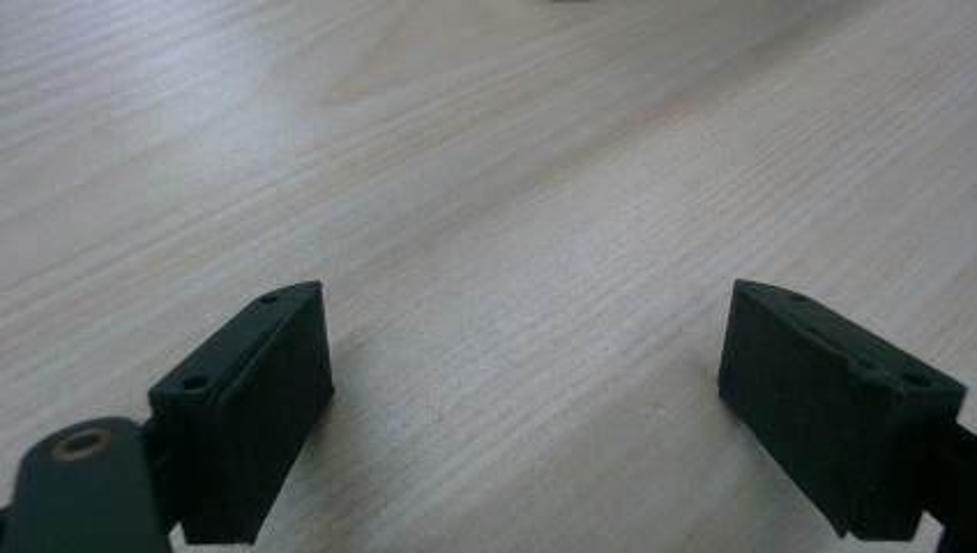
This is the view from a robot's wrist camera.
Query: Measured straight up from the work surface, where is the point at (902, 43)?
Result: 0.0 cm
